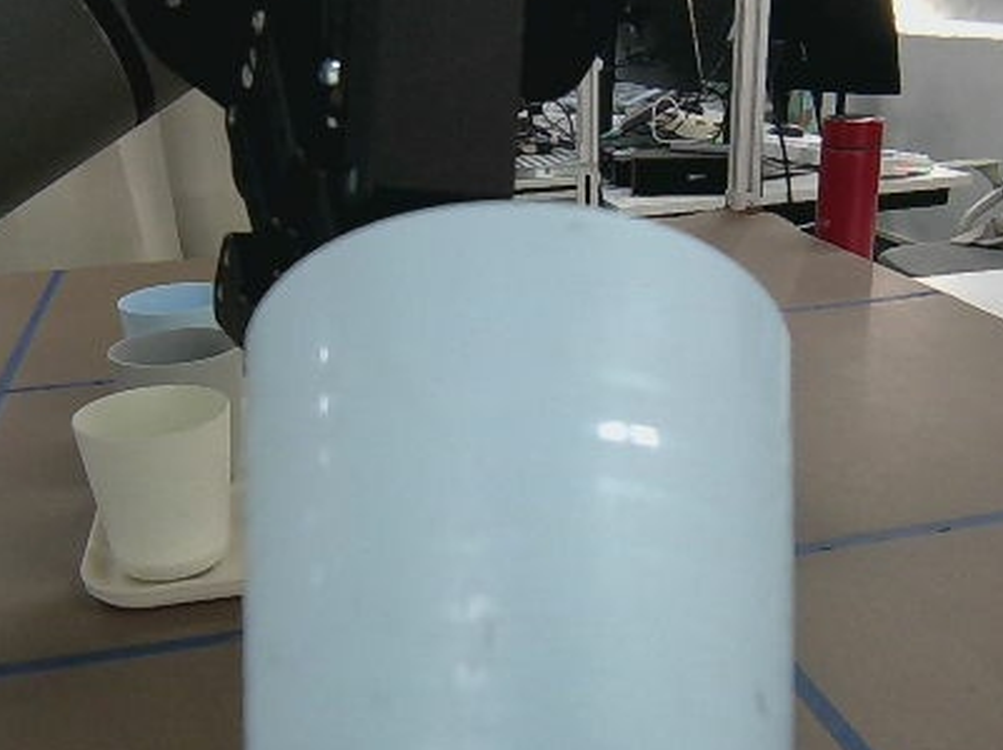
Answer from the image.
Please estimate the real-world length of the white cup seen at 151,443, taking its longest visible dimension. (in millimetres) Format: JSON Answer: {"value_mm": 101}
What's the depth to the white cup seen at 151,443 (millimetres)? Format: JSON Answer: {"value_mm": 548}
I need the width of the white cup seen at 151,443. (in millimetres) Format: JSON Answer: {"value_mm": 65}
